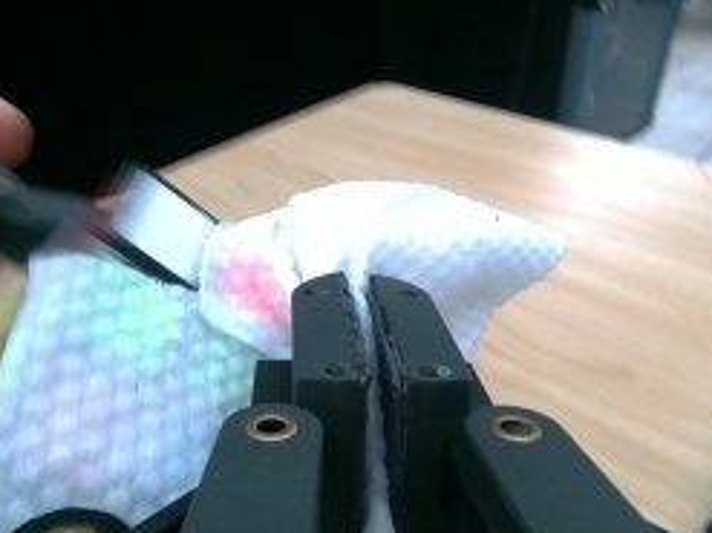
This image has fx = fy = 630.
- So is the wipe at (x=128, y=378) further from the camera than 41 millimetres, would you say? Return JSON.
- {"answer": true}
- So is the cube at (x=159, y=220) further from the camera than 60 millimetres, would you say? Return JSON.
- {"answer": true}
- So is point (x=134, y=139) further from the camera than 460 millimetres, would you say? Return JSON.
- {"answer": true}
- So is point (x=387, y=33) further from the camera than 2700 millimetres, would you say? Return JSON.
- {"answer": false}
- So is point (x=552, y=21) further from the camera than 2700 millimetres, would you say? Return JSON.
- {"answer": false}
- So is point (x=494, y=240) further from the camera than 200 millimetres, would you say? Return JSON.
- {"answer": false}
